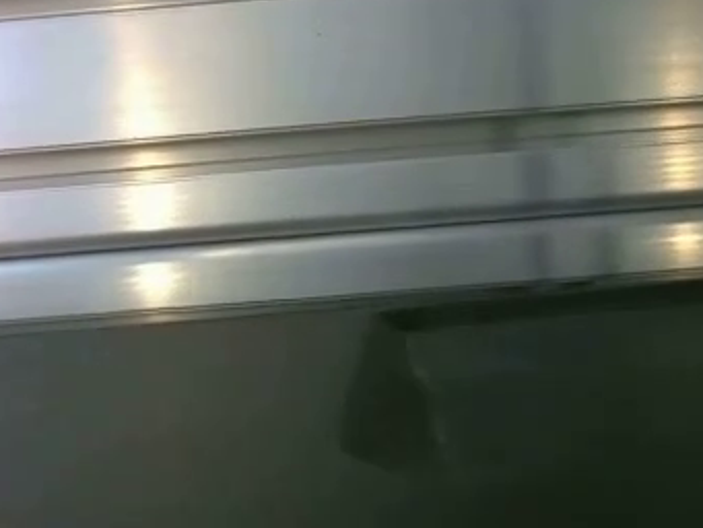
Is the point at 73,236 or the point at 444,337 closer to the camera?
the point at 444,337

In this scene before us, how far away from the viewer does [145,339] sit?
0.19 meters

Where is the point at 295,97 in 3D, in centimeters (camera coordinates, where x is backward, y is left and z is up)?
(-19.6, 1.3, 3.9)

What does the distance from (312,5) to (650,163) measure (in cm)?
9.0

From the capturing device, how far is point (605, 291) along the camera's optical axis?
19.9cm

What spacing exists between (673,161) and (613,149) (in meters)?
0.01

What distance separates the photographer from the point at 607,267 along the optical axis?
0.20m

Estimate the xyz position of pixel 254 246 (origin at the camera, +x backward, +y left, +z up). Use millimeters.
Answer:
(-206, 24, 4)

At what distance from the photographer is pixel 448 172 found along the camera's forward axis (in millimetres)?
201

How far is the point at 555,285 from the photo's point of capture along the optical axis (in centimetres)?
20.4

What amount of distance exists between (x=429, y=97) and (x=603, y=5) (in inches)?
1.82

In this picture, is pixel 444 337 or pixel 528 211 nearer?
pixel 444 337

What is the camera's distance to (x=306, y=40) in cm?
19.5

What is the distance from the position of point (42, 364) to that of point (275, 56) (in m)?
0.09

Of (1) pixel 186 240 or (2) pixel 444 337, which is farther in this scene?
(1) pixel 186 240

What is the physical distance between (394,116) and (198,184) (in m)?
0.05

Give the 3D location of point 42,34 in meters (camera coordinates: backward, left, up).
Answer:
(-0.196, 0.074, 0.055)

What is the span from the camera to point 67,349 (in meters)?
0.19

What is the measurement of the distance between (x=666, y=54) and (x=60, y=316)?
16.1 cm

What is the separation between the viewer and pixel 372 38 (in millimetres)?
195

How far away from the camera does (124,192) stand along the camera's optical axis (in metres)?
0.20
